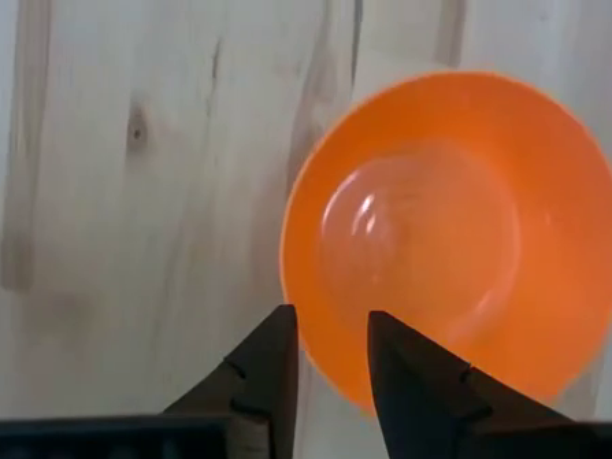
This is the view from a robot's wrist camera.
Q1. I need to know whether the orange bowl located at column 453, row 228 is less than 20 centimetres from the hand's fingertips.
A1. yes

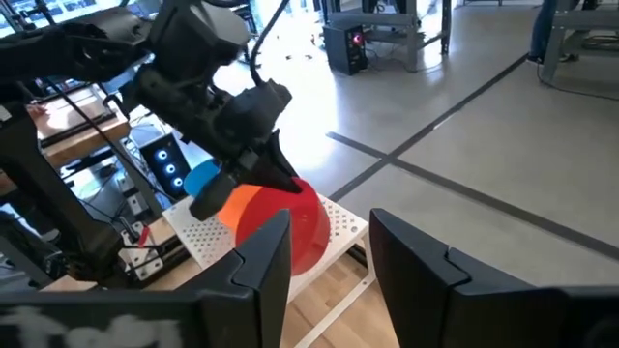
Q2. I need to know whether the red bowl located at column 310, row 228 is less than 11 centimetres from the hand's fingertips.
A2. no

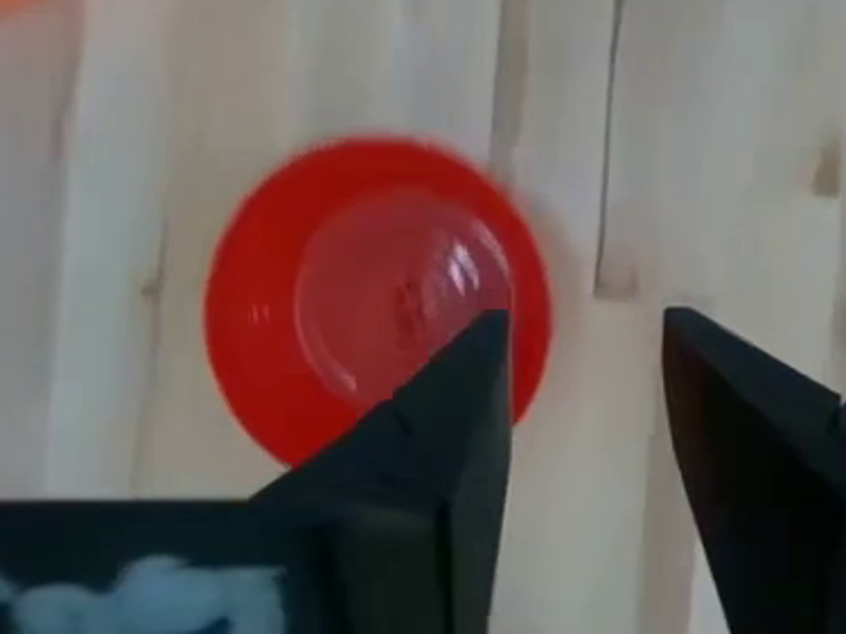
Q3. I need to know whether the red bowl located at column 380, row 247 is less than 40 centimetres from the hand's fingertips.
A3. yes

